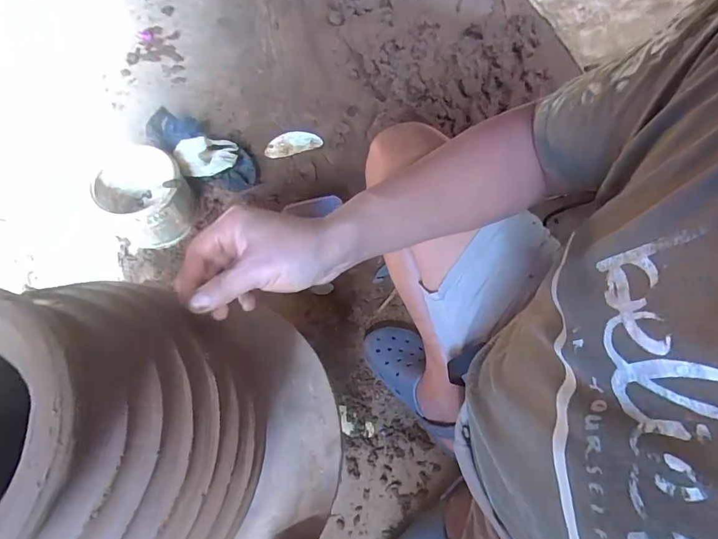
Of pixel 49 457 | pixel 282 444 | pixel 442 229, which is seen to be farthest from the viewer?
pixel 282 444

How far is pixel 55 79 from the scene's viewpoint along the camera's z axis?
1403mm

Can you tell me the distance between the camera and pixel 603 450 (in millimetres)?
228

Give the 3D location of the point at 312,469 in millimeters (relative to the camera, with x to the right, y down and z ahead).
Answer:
(-55, 236, 481)

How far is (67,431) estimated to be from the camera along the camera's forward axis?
20.7cm

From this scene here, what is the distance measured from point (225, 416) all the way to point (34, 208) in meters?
1.365

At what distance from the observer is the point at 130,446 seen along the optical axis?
25.0 centimetres

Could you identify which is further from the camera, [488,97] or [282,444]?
[488,97]

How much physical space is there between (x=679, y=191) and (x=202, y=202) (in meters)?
0.880

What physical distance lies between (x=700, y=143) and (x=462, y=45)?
0.772 metres

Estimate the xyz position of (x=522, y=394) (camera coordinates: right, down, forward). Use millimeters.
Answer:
(131, 101, 328)

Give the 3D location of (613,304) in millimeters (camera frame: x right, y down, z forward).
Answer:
(145, 20, 234)

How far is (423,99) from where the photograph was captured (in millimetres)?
880

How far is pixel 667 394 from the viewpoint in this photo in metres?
0.199

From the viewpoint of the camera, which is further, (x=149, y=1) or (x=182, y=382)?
(x=149, y=1)

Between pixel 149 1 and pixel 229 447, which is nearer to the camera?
pixel 229 447

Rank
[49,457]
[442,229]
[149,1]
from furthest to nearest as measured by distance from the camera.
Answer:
[149,1] → [442,229] → [49,457]

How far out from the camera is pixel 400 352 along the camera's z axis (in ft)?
2.432

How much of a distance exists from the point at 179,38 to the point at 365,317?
0.939m

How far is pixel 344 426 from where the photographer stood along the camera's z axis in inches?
29.09

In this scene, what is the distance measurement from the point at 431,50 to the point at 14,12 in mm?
1612

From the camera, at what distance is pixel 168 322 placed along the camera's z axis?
32.4 centimetres

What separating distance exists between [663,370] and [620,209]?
4.01 inches
